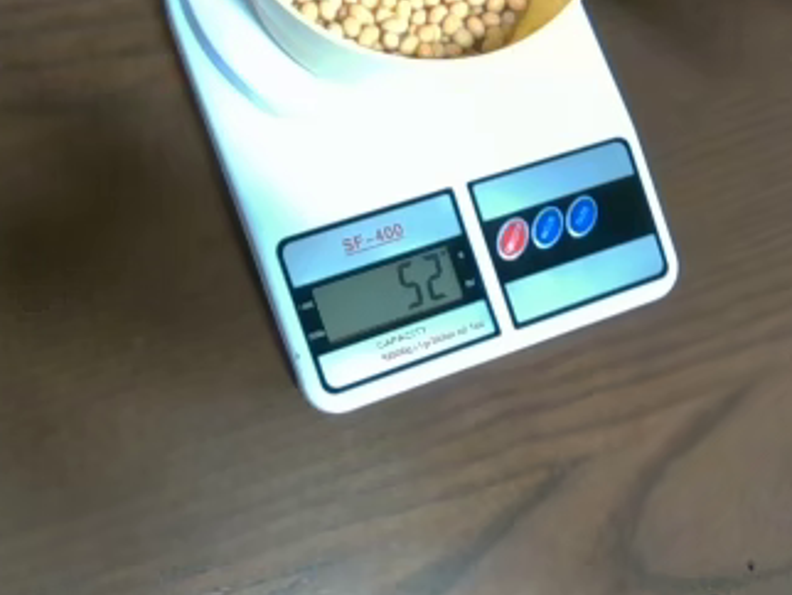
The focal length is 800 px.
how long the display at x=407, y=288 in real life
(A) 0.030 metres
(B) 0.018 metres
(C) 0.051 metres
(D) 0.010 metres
(C)
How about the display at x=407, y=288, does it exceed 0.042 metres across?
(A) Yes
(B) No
(B)
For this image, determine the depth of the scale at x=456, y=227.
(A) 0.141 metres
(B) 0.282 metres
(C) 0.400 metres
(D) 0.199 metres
(B)
